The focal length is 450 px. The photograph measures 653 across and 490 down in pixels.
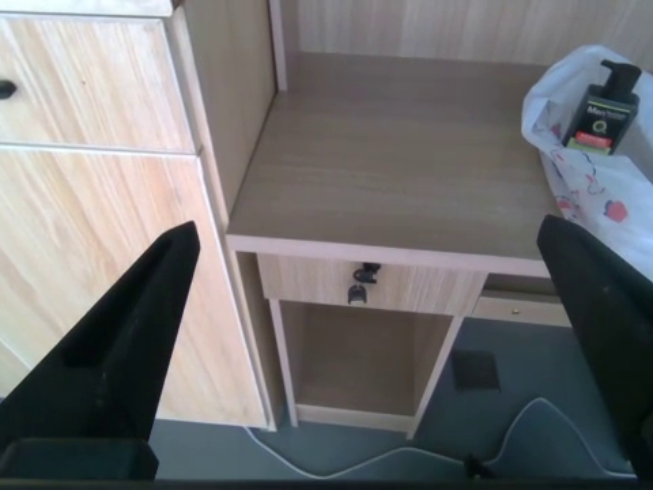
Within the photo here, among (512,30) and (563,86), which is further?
(512,30)

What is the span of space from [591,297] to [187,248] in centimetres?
10.3

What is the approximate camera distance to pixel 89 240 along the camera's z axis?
1.842 ft

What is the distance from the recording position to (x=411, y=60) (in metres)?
0.765

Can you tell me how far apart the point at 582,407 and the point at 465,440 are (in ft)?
1.048

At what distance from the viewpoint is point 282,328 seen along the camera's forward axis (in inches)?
28.52

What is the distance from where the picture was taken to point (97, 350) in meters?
0.087

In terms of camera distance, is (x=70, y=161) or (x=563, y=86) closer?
(x=70, y=161)

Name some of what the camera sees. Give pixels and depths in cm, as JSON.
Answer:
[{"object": "drawers", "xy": [40, 101], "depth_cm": 40.6}, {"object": "bag", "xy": [652, 204], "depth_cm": 40.9}]

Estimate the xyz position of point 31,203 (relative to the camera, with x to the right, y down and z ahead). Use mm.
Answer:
(-351, -49, 519)

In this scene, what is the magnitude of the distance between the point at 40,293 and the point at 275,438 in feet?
2.114

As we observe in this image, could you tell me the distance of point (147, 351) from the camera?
0.095m

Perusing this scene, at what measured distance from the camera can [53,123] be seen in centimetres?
42.5

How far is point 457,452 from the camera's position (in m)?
1.032

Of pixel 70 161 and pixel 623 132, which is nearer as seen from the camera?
pixel 70 161

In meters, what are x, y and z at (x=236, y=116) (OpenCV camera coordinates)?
(-0.106, -0.149, 0.514)

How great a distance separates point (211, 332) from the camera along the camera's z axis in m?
0.707

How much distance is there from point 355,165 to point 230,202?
0.582 feet
